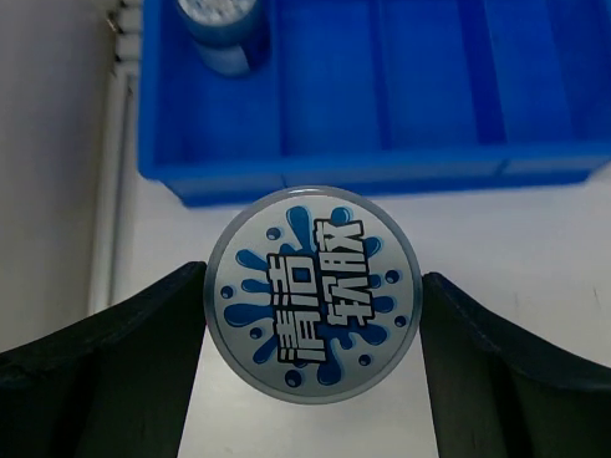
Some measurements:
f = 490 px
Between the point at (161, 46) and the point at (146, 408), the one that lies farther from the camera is the point at (161, 46).
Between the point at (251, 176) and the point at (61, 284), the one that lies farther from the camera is the point at (61, 284).
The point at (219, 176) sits 0.323 m from the camera.
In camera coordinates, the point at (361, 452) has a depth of 0.354 m.
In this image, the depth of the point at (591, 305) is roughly 0.369 m.
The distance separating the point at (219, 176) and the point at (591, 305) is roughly 0.299 m.
